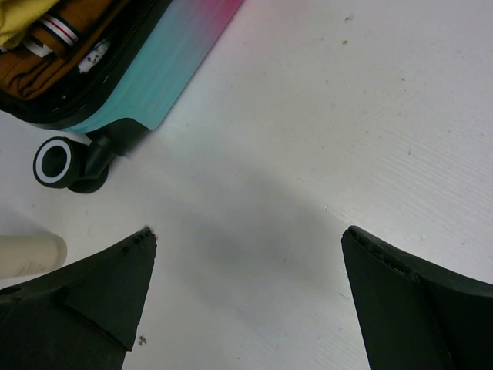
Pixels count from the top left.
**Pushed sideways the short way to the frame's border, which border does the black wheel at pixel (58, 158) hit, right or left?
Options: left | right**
left

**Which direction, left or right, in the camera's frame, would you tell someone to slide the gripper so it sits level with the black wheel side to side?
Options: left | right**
left

